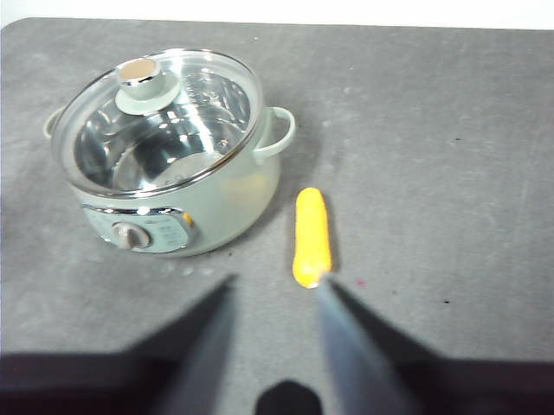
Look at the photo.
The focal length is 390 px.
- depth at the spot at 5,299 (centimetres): 47
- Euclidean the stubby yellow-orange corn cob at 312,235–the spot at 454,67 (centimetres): 40
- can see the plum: No.
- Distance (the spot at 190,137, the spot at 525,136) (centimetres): 45
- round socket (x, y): Round socket not visible.
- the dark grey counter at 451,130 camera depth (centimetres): 55
